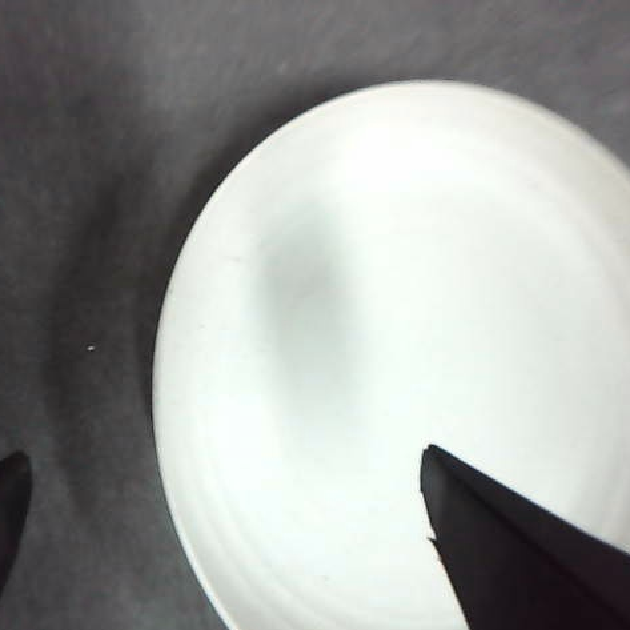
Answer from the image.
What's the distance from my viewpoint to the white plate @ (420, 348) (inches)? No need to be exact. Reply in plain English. It's roughly 9 inches from the lens.
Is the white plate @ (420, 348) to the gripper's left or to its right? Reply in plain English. Pretty sure it's right.
